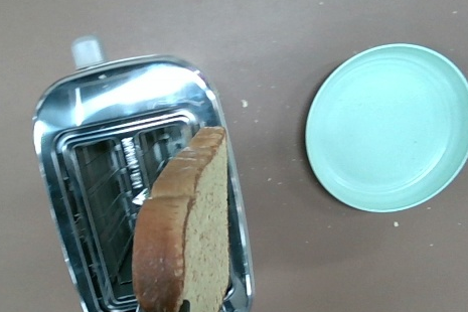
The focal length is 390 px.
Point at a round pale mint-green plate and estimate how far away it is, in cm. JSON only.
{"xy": [393, 115], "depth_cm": 47.0}
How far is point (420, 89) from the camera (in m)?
0.460
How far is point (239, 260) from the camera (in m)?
0.328
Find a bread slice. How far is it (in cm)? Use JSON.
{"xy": [180, 245], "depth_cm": 14.3}
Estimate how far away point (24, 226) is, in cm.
51.3
